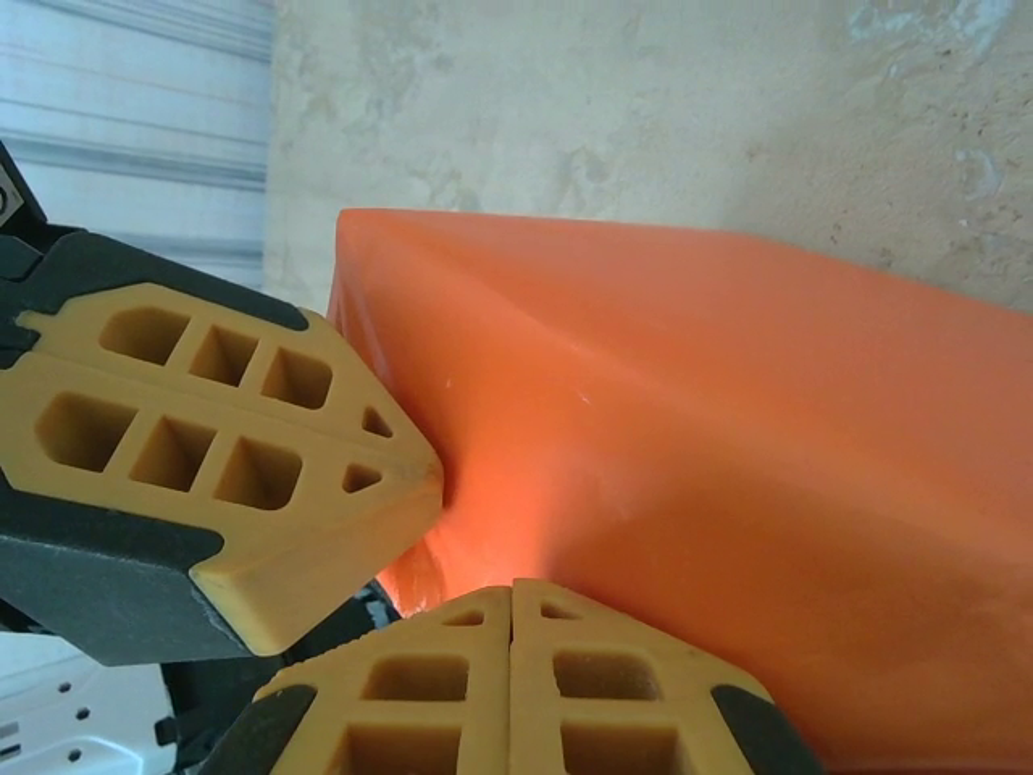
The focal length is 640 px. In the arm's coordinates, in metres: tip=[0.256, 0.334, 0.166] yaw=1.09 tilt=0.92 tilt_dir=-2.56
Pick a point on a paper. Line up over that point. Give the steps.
Paper: at (727, 469)
Going straight down, the gripper lands at: (901, 472)
Offset right in the picture: about 0.032 m (as if seen from straight overhead; perspective puts the point's pixel left of the landing spot)
Offset up in the picture: about 0.026 m
Picture right, in the arm's axes = (cos(yaw), sin(yaw)) = (cos(1.09), sin(1.09)) = (0.462, 0.887)
Picture up, in the arm's axes = (-sin(yaw), cos(yaw)) = (-0.887, 0.462)
Move = offset right * picture right + offset up * picture up = 0.032 * (0.462, 0.887) + 0.026 * (-0.887, 0.462) = (-0.008, 0.040) m
Goal = tip + move = (0.256, 0.334) + (-0.008, 0.040) = (0.248, 0.374) m
Distance to move = sqrt((-0.008)^2 + 0.040^2) = 0.041 m
Lined up already (within 0.02 m)? 0.041 >= 0.02, so no
